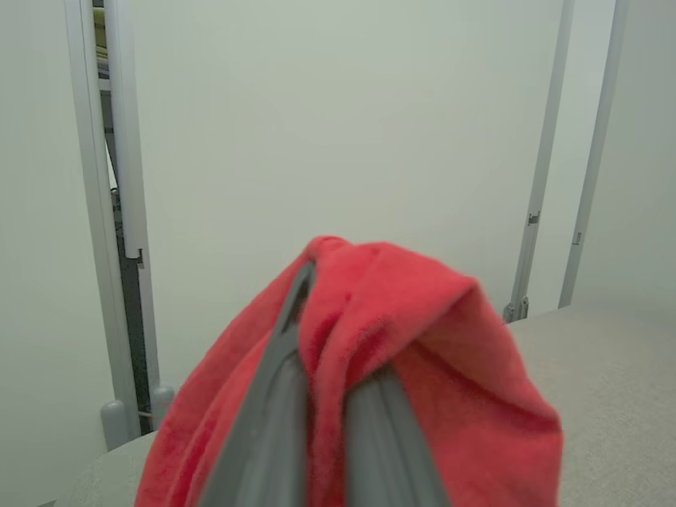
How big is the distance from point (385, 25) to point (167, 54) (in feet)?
1.312

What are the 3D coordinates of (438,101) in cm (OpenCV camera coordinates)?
(21.6, -32.9, 84.2)

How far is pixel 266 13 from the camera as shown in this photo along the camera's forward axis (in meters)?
0.602

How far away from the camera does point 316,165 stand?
72.6cm

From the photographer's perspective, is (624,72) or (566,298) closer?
(624,72)

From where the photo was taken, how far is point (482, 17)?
0.839m

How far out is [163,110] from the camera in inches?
22.22

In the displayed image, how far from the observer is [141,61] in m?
0.533

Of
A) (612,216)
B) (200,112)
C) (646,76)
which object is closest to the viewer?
(200,112)

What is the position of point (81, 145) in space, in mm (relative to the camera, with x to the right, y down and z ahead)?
(-359, -151, 526)

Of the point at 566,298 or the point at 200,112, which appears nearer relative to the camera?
the point at 200,112

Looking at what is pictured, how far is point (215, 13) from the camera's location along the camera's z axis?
564mm

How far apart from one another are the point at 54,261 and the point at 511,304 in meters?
1.187

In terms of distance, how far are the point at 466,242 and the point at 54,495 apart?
1.019m

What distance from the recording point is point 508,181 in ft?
3.479

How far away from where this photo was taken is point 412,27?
29.57 inches

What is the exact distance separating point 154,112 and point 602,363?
76.2cm
